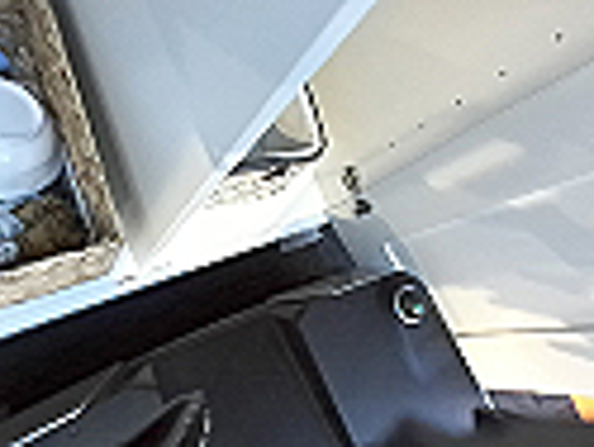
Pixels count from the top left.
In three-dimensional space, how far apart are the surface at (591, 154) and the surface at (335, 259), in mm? 520
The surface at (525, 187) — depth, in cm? 56.6
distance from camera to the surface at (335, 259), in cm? 93.2
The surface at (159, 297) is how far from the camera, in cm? 73.5
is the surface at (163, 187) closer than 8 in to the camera No.
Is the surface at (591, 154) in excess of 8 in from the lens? Yes.
